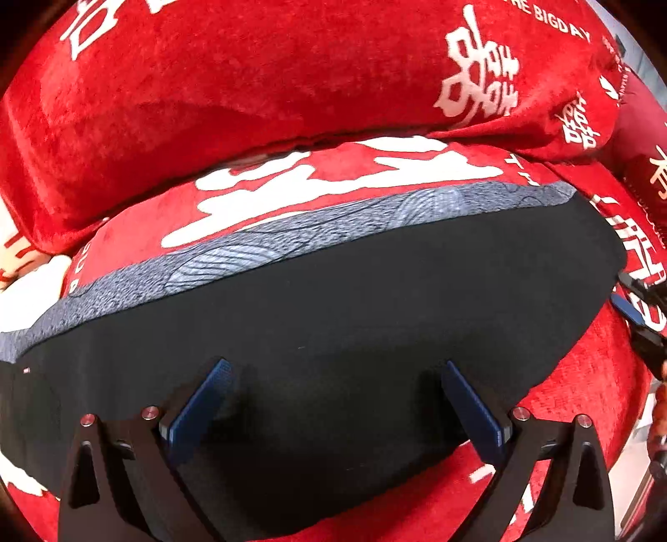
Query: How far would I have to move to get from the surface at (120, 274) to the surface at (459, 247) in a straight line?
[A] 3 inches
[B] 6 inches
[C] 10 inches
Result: C
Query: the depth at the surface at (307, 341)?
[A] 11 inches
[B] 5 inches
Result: B
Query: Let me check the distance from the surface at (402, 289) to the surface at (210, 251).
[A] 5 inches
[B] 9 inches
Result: A
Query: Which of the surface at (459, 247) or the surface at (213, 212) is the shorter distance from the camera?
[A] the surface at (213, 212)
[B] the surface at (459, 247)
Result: B
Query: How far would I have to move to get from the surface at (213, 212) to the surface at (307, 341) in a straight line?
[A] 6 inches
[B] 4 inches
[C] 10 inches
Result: A
